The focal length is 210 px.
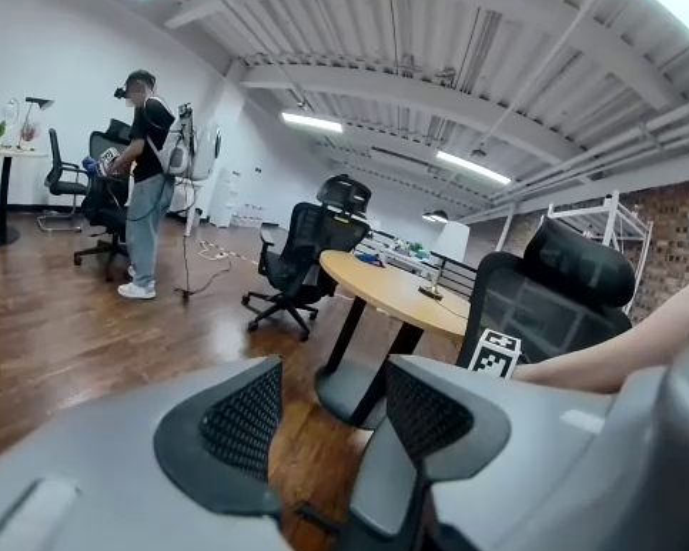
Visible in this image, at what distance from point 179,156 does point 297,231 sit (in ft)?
2.627

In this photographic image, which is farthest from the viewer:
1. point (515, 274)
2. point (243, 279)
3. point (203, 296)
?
point (243, 279)

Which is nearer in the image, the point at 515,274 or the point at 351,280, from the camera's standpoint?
the point at 515,274

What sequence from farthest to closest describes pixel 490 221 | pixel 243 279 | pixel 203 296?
pixel 490 221 > pixel 243 279 > pixel 203 296

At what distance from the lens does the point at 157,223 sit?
1046 mm

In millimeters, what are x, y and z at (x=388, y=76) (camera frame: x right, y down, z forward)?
(590, -2461, 2013)

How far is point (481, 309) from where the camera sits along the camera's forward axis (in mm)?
464

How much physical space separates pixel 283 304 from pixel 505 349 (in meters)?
1.524

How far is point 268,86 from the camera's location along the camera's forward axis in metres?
2.527

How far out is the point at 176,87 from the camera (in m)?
1.752

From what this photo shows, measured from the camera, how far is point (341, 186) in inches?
42.72

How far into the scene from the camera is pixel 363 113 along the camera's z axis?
10.941ft

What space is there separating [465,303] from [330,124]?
131.70 inches

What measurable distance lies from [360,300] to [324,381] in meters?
0.537

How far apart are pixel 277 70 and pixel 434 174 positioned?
377.0 cm

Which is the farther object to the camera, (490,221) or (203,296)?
(490,221)

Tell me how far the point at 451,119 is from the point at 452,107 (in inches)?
5.98

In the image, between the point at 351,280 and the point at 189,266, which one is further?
the point at 189,266

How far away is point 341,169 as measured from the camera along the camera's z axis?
5.097 metres

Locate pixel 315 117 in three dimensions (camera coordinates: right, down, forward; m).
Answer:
(-0.449, -2.583, 2.963)

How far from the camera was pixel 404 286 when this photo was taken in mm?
1026

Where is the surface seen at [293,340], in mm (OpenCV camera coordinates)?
(-366, 473, 1503)

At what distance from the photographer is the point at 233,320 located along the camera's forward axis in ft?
4.610
